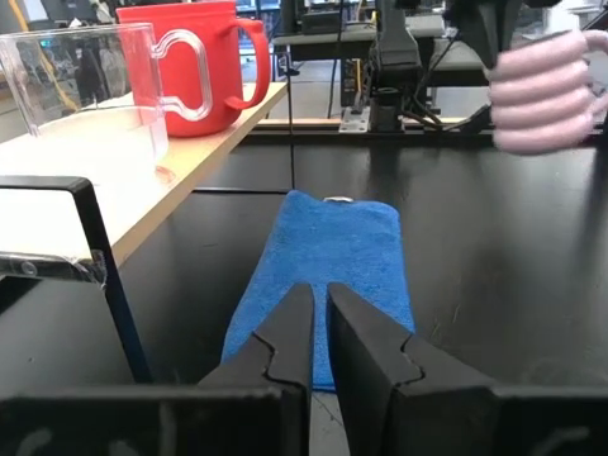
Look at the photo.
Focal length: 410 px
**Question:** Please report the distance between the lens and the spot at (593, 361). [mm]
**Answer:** It's about 293mm away.

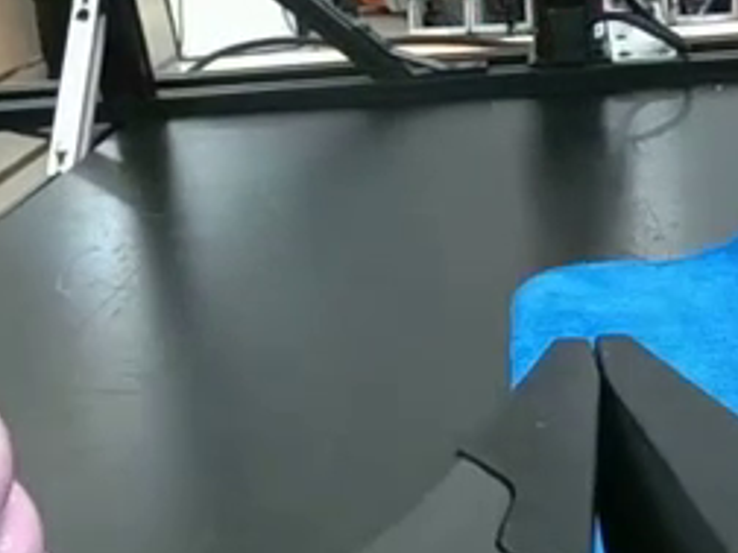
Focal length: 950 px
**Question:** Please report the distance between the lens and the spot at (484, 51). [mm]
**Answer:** It's about 774mm away.

